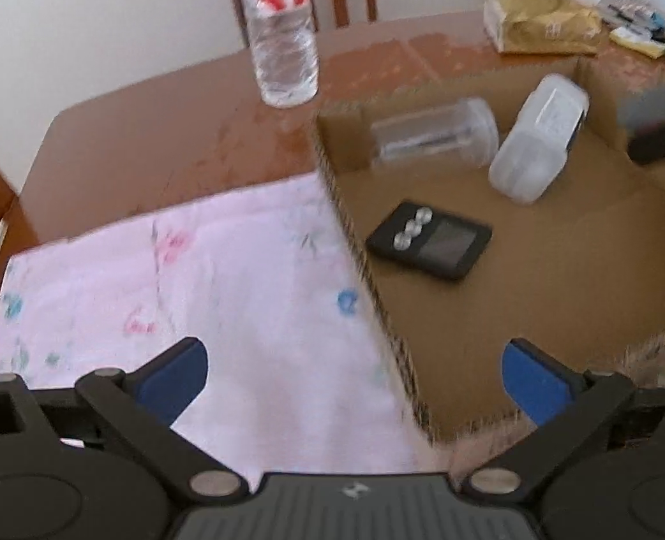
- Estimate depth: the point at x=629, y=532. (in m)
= 0.045
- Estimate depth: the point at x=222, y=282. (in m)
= 0.325
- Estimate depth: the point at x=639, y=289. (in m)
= 0.259
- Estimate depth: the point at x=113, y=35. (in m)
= 1.037
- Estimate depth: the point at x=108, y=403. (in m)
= 0.083
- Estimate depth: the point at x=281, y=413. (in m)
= 0.260
